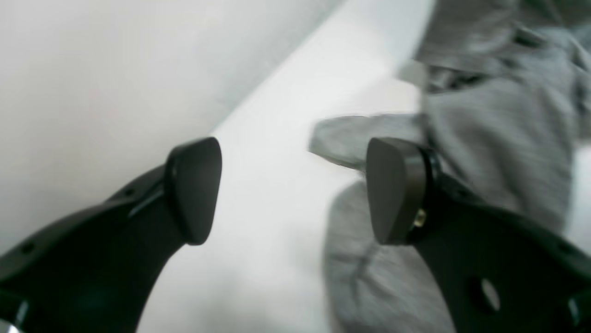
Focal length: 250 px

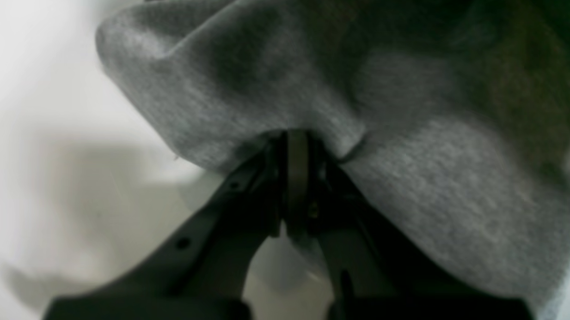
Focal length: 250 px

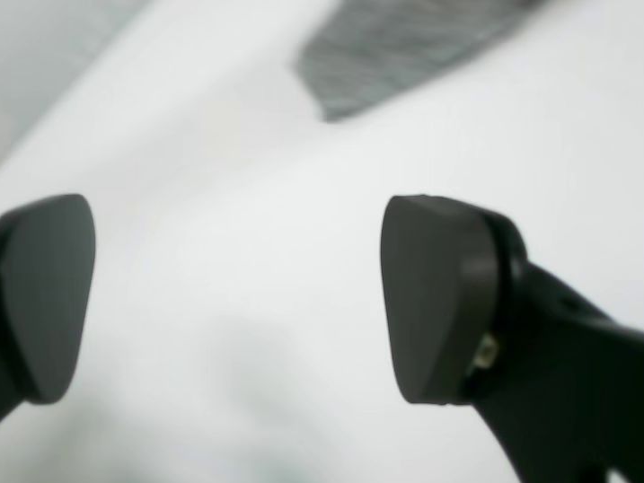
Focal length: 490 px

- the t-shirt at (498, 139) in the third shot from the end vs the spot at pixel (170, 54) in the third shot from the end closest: the t-shirt at (498, 139) in the third shot from the end
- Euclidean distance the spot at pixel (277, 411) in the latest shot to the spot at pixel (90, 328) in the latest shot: 14 cm
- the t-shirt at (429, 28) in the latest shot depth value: 30 cm
